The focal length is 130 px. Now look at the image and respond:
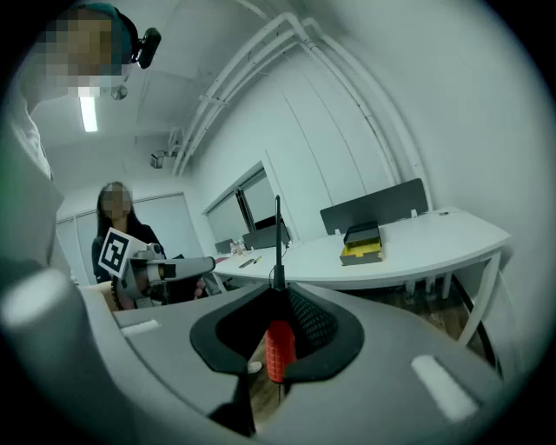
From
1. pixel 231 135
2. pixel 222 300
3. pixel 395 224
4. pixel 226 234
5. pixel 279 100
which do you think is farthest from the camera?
pixel 226 234

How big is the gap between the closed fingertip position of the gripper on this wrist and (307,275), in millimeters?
602

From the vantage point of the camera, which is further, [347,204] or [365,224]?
[347,204]

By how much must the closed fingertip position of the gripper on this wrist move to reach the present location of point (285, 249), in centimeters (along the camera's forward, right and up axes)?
(113.5, 6.7, -23.7)

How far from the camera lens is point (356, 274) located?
1.594 feet

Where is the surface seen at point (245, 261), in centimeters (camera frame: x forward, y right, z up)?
(139.1, -37.4, -45.9)

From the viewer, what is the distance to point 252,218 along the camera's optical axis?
2098 millimetres

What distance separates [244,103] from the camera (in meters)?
1.437

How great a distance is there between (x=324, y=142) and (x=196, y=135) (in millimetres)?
2075

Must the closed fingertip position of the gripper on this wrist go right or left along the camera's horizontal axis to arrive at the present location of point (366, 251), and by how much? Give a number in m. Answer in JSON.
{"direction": "right", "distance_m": 0.473}

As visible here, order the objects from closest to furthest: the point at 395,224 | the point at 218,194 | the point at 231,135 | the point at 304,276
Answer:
1. the point at 304,276
2. the point at 395,224
3. the point at 231,135
4. the point at 218,194

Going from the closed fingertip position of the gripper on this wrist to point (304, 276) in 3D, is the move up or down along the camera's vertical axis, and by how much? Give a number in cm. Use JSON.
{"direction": "down", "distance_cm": 24.2}

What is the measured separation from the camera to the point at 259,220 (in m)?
2.011

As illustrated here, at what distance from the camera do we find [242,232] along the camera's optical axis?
2.249 metres

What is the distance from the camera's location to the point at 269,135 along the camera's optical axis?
4.409 feet

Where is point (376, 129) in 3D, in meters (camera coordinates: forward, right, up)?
(0.722, 0.721, 0.666)

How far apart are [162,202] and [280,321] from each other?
11.056 ft

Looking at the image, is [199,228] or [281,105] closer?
[281,105]

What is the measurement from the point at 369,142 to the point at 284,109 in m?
0.929

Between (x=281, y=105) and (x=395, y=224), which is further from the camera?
(x=281, y=105)

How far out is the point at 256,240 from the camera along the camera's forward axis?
68.08 inches

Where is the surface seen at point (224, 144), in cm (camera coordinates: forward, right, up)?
(185.1, -87.8, 121.0)

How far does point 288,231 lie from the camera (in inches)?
57.84

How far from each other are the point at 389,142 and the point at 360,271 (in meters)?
0.983

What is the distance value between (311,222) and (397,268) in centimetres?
94.7

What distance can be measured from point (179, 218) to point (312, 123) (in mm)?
3026

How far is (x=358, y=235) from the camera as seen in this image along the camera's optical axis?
717 millimetres
